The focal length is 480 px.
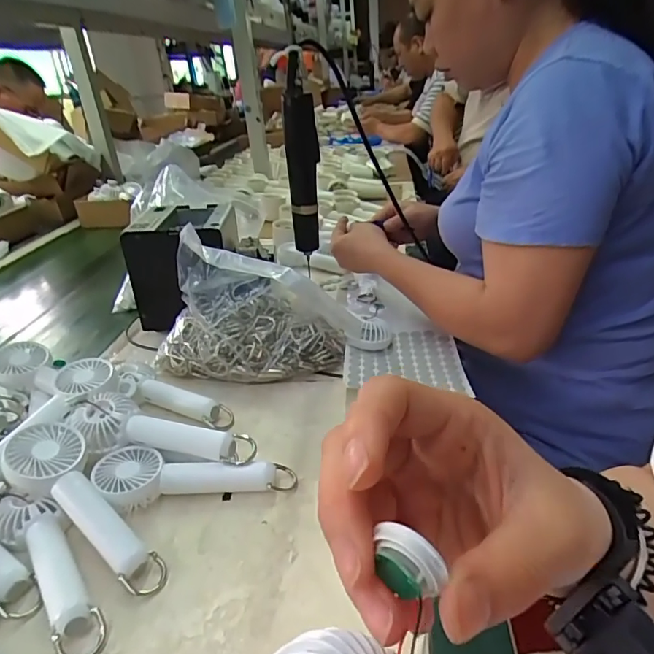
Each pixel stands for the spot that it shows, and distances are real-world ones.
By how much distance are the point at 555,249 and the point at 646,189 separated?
0.116 m

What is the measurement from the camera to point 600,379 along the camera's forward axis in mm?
557

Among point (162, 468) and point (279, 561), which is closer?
point (279, 561)

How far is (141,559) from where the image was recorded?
0.342m

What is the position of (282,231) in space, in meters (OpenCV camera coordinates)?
(-0.084, -0.178, 0.903)

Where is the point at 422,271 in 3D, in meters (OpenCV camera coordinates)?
(0.117, -0.068, 0.591)

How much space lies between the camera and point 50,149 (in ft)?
3.921

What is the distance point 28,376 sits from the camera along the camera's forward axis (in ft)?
1.693

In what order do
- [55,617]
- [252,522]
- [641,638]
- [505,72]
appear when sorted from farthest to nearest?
[505,72] > [252,522] > [55,617] > [641,638]

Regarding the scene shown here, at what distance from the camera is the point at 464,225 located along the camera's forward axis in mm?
596

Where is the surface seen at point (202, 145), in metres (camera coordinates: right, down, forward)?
(-0.508, -0.741, 1.970)

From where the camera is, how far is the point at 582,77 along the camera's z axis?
1.497 feet

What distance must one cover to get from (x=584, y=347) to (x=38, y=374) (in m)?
0.605

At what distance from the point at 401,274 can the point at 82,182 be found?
106.2 centimetres

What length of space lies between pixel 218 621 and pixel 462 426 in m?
0.251

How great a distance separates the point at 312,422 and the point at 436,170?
4.156 feet

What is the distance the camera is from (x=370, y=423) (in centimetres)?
13.2

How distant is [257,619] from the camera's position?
31.6cm

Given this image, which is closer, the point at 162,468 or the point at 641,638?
the point at 641,638

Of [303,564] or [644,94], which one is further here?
[644,94]

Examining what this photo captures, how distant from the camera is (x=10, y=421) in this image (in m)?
0.477

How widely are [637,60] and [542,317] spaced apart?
25.5cm

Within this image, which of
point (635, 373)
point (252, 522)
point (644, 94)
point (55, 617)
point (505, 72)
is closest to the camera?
point (55, 617)
